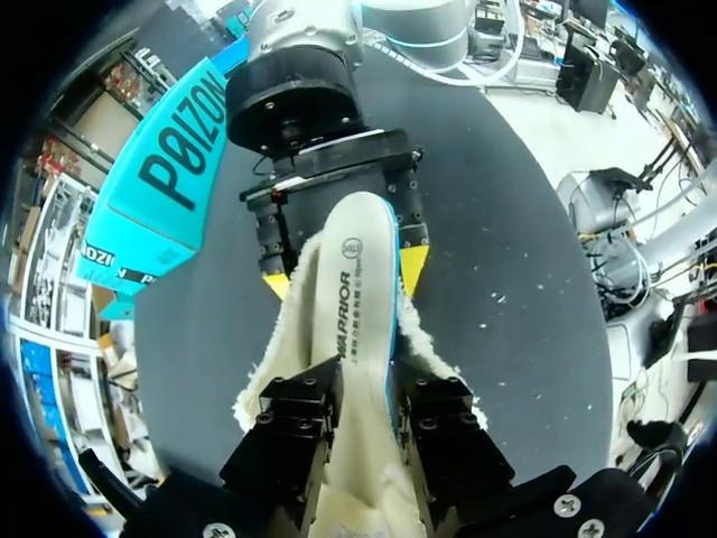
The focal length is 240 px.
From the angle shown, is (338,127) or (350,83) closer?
(350,83)

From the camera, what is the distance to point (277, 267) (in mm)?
160

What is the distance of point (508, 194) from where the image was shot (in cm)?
17.7

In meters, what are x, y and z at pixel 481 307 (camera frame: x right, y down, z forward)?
(0.084, 0.022, 0.162)

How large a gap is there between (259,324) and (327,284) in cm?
10.5

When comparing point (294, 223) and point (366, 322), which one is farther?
point (294, 223)

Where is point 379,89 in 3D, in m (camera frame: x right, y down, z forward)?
(0.014, -0.265, 0.255)

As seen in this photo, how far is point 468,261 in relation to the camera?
0.173m

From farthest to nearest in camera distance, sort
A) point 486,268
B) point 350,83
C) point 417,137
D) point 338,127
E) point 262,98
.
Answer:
point 417,137 > point 486,268 > point 338,127 > point 350,83 > point 262,98

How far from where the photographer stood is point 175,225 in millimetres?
213

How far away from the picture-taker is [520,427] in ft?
0.422

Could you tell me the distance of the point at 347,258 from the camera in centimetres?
14.3

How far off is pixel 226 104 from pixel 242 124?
0.67 inches

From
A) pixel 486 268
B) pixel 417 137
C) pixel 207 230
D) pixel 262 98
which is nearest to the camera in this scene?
pixel 262 98

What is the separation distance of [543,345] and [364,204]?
16.9cm

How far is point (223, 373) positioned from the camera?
202 millimetres

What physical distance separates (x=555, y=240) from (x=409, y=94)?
24.8cm

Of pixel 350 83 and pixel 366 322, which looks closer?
pixel 350 83

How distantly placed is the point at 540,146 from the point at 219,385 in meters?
1.611

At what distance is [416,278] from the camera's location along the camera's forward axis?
15.4cm

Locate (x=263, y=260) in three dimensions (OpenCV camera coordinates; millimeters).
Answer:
(-77, -13, 162)

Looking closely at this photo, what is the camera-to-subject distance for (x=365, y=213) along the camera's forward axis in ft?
0.456

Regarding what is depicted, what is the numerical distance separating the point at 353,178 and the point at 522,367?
0.224 m
